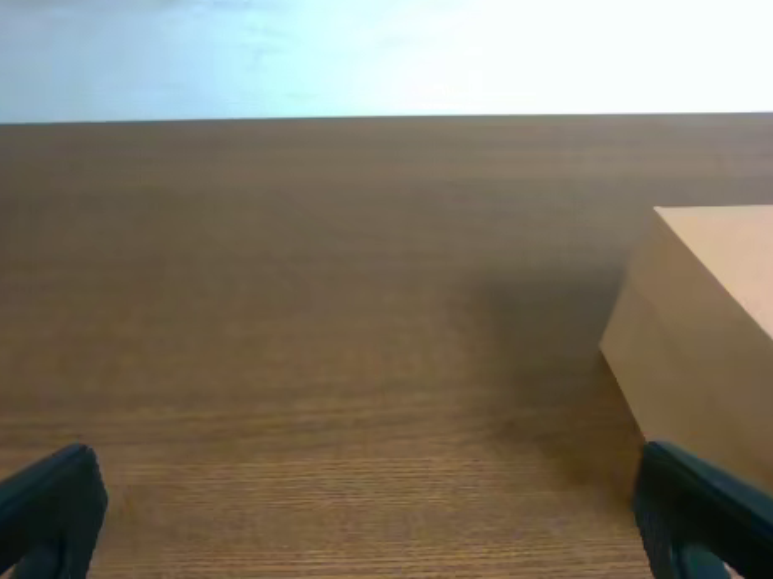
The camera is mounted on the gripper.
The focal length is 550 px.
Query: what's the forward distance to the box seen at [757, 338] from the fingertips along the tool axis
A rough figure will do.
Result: For the fingertips to be even with the box, the arm must advance 99 millimeters.
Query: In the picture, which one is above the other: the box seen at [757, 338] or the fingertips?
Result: The box seen at [757, 338] appears above the fingertips in the picture.
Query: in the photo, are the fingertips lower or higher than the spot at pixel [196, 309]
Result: In the photo, the fingertips appear lower than the spot at pixel [196, 309].
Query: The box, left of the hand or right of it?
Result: To line up with the box, the gripper must shift right.
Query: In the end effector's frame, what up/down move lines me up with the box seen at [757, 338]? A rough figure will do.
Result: The gripper's vertical error to the box seen at [757, 338], expressed in its own frame, is 36 millimeters down.
